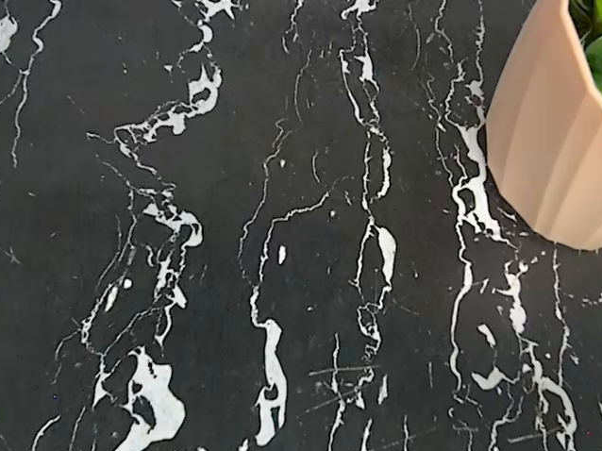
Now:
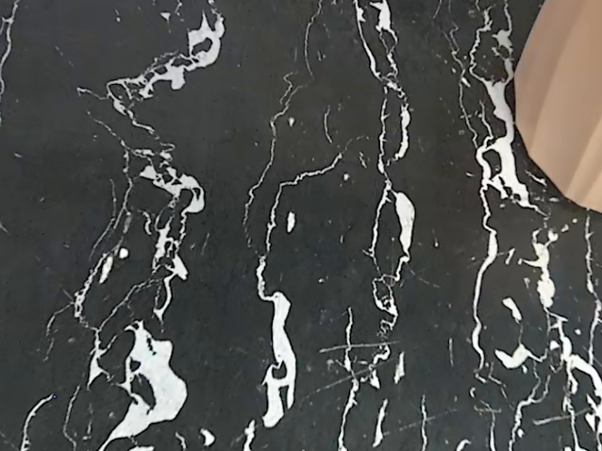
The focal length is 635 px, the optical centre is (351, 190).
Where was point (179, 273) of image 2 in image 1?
[179, 302]
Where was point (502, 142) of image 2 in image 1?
[475, 182]
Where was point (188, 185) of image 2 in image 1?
[187, 221]
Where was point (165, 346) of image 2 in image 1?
[165, 370]
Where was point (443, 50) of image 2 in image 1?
[420, 98]
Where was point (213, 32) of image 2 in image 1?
[211, 83]
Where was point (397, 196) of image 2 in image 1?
[380, 231]
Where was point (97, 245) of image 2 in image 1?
[103, 276]
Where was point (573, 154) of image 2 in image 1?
[537, 191]
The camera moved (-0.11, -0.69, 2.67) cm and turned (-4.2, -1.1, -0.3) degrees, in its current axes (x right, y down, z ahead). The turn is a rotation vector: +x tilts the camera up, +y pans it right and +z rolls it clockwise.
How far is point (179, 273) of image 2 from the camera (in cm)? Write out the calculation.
In image 1: (179, 302)
Lens distortion: small, but non-square pixels can throw off triangulation
Depth ≈ 27.2 cm
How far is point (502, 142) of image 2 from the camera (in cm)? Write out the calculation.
In image 1: (475, 182)
Lens distortion: small
Without the rotation = (475, 182) rotated by (4.2, 1.1, 0.3) degrees = (488, 136)
Parallax in x = 488 - 502 = -14 px
Pixels from centre = 488 - 351 = 137 px
Depth = (focal length · move right - pixels from centre · move ahead) / parallax = (635 · (-0.11) - 137 · 2.67) / (-14) = (-69.85 - 365.79) / (-14) = -435.64 / (-14) = 31.1 cm
